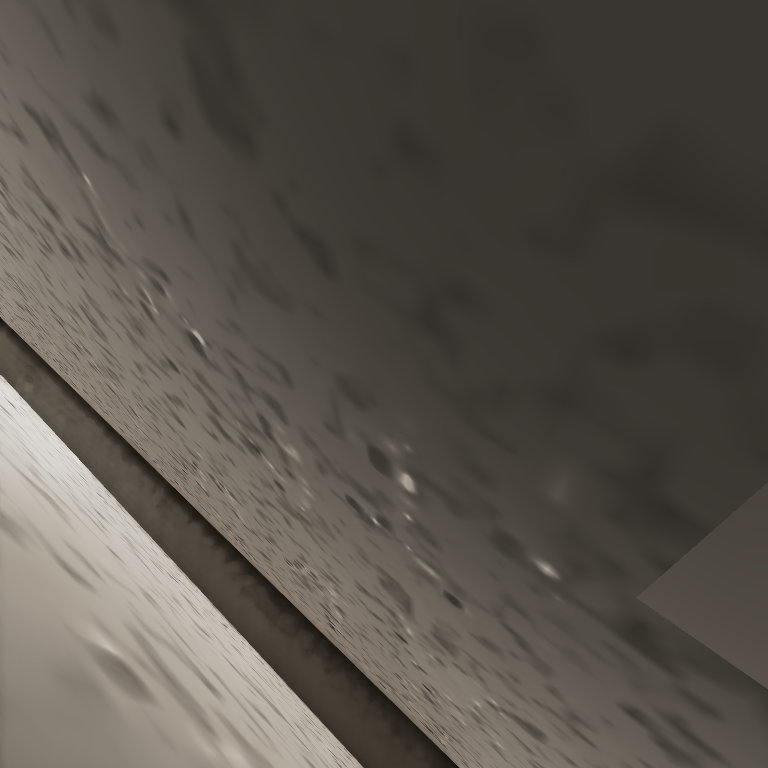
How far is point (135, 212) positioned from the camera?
28.3 centimetres

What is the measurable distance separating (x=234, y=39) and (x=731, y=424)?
0.158m

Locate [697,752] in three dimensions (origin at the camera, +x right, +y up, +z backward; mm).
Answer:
(140, -165, -237)

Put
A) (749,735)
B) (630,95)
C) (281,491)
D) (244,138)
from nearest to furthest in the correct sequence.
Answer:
(630,95), (244,138), (749,735), (281,491)

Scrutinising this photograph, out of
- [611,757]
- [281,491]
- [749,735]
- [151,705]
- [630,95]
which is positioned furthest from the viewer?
[281,491]

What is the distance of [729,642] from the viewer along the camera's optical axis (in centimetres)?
16.8

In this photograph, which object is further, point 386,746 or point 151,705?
point 386,746

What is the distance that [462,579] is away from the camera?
304mm

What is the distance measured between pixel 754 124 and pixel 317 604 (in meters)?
0.915

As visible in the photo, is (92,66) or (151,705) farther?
(92,66)

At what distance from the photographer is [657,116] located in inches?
3.46

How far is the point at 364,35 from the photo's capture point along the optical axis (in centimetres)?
11.6

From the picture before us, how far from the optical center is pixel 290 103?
0.480 ft

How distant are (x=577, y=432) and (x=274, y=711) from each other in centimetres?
31.6

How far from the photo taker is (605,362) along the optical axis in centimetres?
12.9

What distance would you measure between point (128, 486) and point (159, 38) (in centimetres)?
144.6

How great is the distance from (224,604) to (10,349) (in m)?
1.186

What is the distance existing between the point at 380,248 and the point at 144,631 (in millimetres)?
149

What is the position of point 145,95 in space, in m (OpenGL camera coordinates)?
(-0.088, 0.107, -0.197)

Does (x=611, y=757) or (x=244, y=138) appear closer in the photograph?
(x=244, y=138)

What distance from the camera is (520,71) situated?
0.323 feet

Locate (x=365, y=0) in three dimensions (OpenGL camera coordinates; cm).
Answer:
(-0.4, 8.0, -11.1)

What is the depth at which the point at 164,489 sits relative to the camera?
141.1 centimetres
